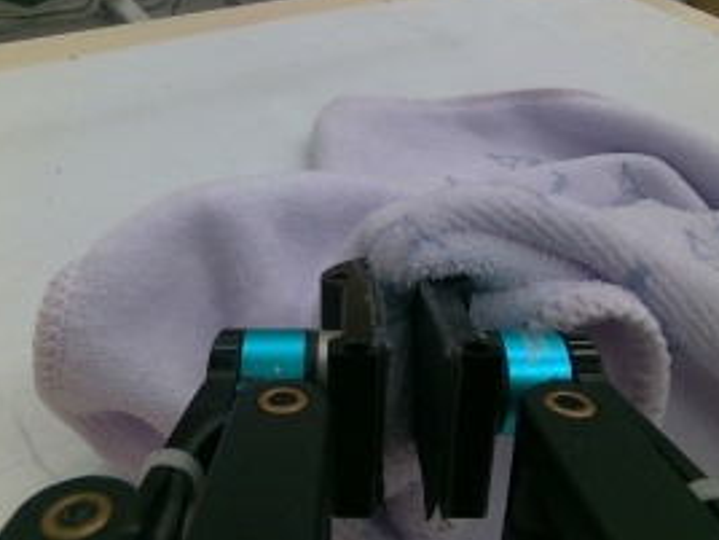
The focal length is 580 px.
The cloth at 207,253 is at a depth of 12.8cm.
The range from the camera to the surface at 379,444 is 8.2cm.
In terms of distance to the camera, between the surface at 690,28 and the surface at 189,30 the larger belongs to the surface at 690,28.
The surface at 328,235 has a depth from the camera of 15.4cm.
The distance separating the cloth at 207,253 and the surface at 132,63 is roughly 20.5cm.
From the camera's viewpoint, the farther of the surface at 588,495 and the surface at 132,63 is the surface at 132,63.
